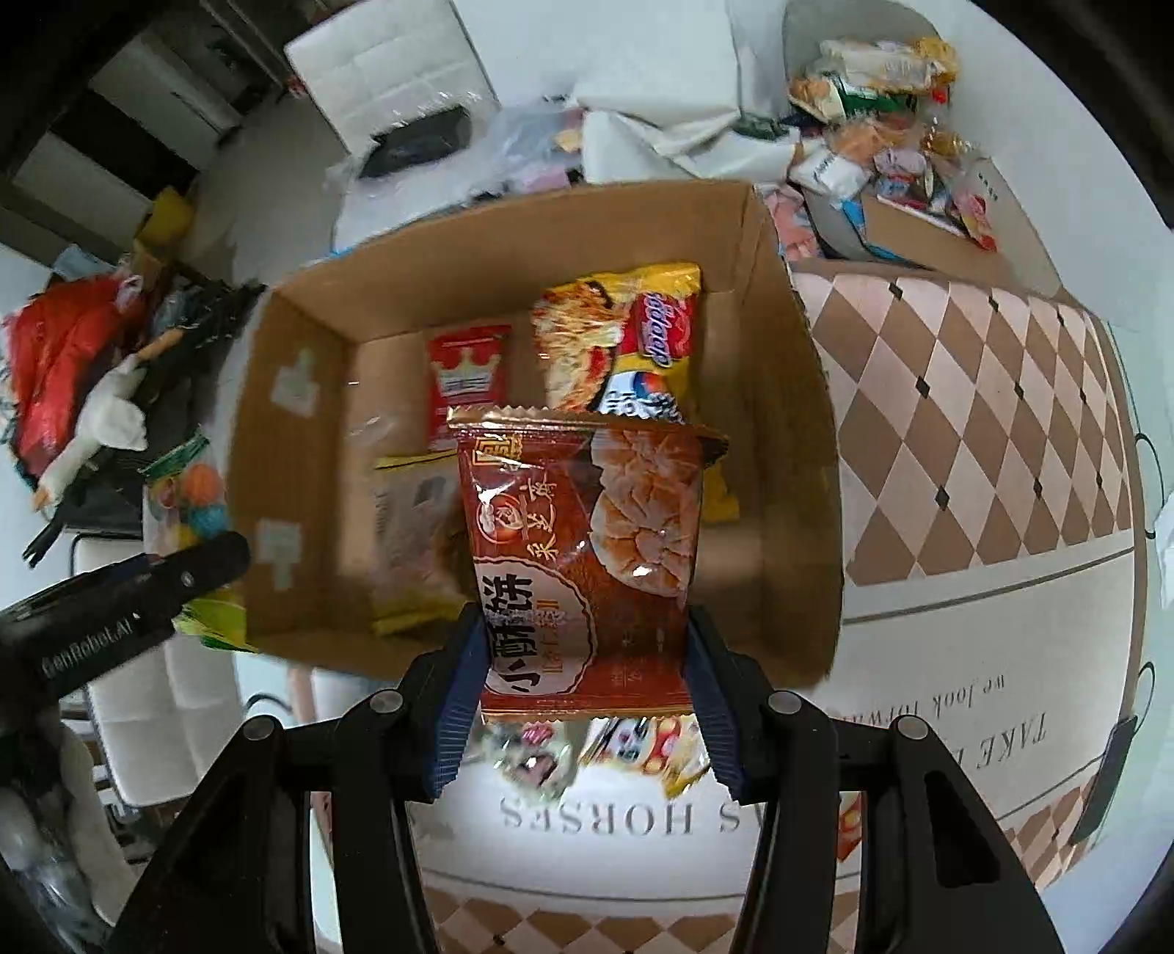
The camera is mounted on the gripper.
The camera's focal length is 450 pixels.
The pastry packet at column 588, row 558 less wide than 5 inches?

yep

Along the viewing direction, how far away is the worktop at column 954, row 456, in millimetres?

Depth: 275 millimetres.

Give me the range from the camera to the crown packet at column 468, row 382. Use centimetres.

33.1 centimetres from the camera.

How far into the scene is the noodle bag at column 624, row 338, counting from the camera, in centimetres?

I'd estimate 28.1 centimetres.

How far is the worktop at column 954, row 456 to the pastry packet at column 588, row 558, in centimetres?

It's about 34.2 centimetres.

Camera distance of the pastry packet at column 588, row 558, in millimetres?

Maybe 113 millimetres.

